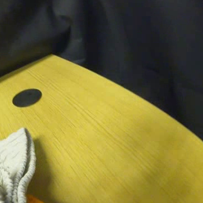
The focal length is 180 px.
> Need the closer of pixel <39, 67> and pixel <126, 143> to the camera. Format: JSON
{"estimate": "pixel <126, 143>"}
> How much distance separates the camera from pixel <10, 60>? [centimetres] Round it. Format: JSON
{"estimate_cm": 33}
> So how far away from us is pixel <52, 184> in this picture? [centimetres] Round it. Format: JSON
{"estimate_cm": 17}
